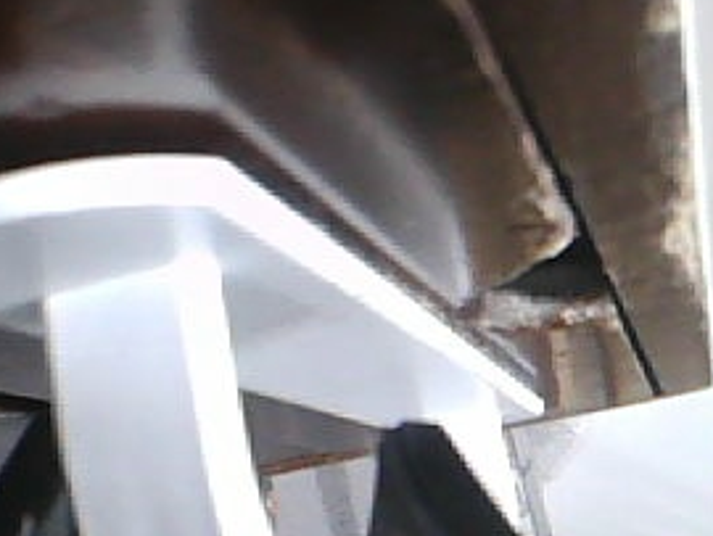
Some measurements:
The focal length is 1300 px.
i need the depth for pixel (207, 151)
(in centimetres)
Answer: 9 centimetres
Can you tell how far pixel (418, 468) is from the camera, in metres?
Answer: 0.11 metres
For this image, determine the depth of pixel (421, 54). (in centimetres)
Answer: 8 centimetres
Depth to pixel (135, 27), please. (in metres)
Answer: 0.07 metres
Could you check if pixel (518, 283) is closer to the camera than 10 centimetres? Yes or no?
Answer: No
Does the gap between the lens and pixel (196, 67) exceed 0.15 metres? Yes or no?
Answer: No
